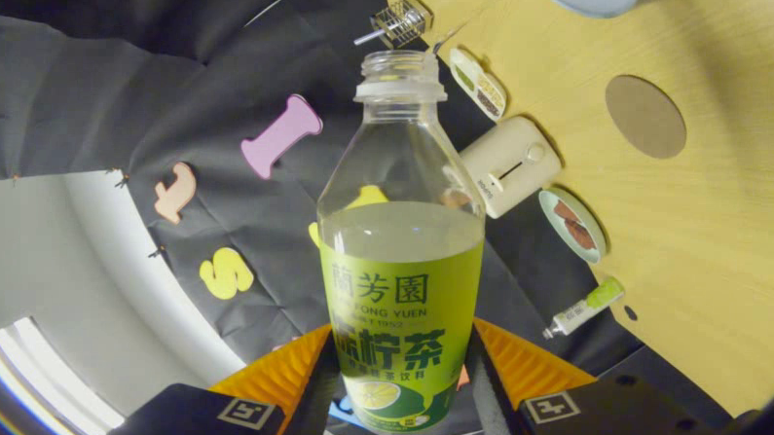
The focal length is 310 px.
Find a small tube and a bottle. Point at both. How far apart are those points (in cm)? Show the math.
Small tube: pixel (608, 292), depth ≈ 54.4 cm
Bottle: pixel (400, 209), depth ≈ 8.9 cm
Gap across the image ≈ 50.9 cm
Depth gap = 54.4 − 8.9 = 45.5 cm
Straight-line distance = √(gap across the image² + depth gap²) = √(50.9² + 45.5²) = 68.3 cm
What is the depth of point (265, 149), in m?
0.861
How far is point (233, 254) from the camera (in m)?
0.908
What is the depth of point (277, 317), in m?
0.920
